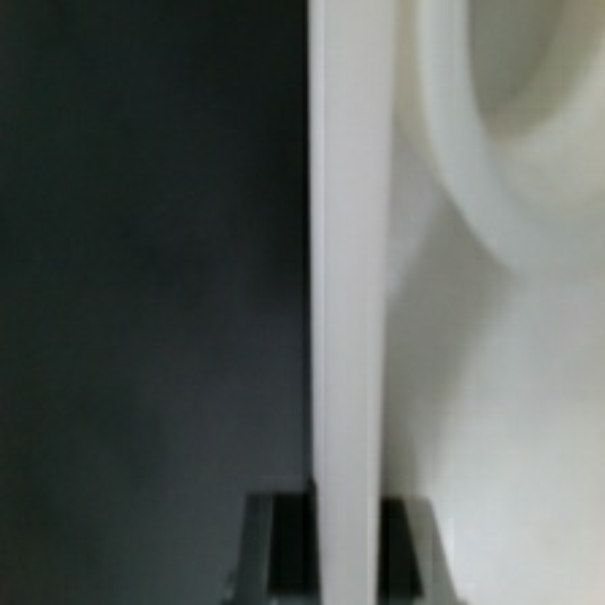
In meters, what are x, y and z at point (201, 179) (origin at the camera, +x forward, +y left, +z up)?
(0.095, 0.023, 0.015)

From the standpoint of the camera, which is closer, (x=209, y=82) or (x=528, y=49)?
(x=528, y=49)

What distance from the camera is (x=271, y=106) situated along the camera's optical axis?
91 millimetres

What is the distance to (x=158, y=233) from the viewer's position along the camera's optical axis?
0.10m

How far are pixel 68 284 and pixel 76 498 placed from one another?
36mm

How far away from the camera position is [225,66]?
0.291ft

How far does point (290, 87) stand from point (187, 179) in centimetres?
2.6

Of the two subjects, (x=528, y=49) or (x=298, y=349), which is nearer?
(x=528, y=49)

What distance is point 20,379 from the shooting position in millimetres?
108

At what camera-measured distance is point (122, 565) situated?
121mm

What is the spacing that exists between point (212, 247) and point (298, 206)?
2.1 centimetres

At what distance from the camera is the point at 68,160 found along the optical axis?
0.09 meters

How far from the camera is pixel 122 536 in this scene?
4.69 inches

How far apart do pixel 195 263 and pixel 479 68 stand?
64mm

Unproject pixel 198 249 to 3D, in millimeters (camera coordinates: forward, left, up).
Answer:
(99, 25, 6)

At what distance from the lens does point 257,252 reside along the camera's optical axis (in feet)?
0.32

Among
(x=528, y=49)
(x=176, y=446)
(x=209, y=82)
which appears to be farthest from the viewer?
(x=176, y=446)

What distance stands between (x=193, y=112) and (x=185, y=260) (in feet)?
0.07

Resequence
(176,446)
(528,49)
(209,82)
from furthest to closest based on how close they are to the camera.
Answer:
(176,446), (209,82), (528,49)

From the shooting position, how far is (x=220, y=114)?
91mm

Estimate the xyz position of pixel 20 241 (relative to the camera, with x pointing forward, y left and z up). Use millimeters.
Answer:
(98, 66, 7)

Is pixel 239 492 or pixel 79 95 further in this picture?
pixel 239 492
